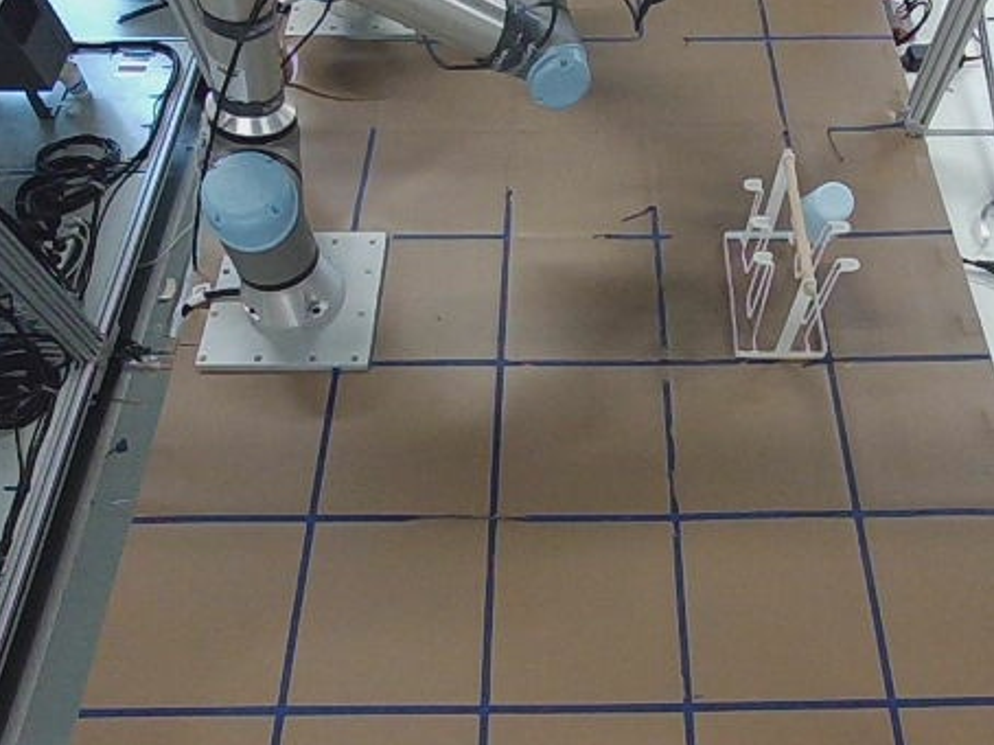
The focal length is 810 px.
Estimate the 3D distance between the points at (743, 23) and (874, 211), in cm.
51.2
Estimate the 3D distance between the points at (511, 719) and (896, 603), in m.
0.49
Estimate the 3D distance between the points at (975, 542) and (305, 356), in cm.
95.1
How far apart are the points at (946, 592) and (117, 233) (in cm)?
216.8
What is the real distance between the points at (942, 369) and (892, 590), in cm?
34.8
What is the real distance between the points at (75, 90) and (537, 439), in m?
2.19
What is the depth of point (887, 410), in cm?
113.6
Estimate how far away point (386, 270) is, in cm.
126.0
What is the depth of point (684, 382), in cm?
116.1
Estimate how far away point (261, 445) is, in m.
1.12
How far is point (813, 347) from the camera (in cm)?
118.1
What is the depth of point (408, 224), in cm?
131.0
